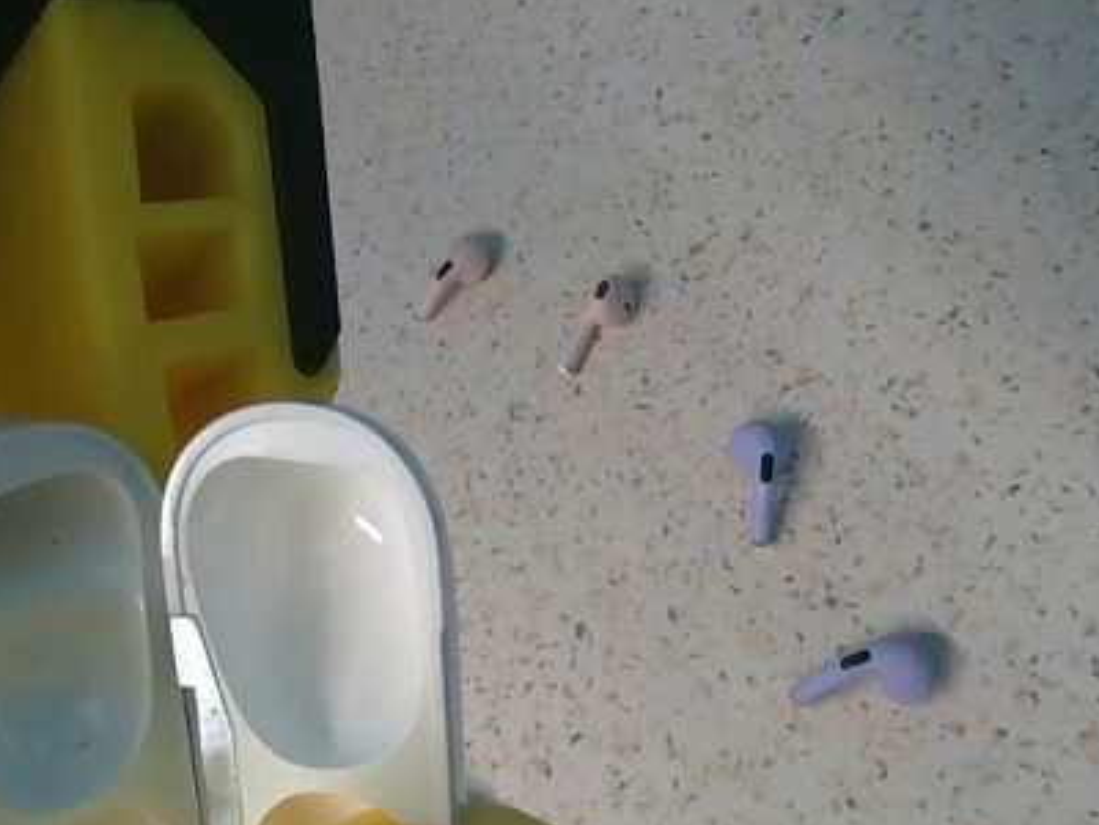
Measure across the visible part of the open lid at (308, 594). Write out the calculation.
True size ≈ 3.1 cm
Edges: (291, 405), (328, 797)
Size in pixels = √((328 - 291)² + (797 - 405)²) = 394 px
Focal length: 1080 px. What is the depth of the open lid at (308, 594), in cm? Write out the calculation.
Distance = focal length · true size / size in pixels = 1080 · 3.1 / 394 = 8.5 cm
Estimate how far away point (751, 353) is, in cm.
30.1
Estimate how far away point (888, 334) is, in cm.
28.4
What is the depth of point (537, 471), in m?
0.323
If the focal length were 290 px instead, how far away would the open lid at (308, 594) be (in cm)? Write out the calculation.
Distance = focal length · true size / size in pixels = 290 · 3.1 / 394 = 2.3 cm
